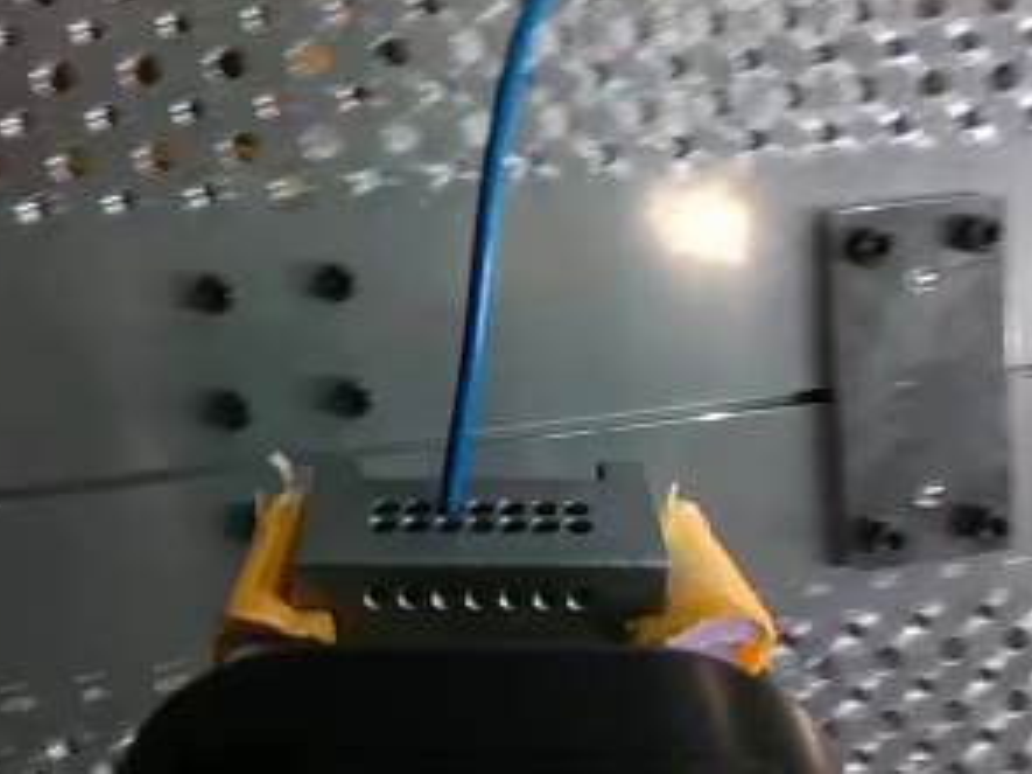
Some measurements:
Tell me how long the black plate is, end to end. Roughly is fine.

About 100 millimeters.

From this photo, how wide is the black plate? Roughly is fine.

About 51 millimeters.

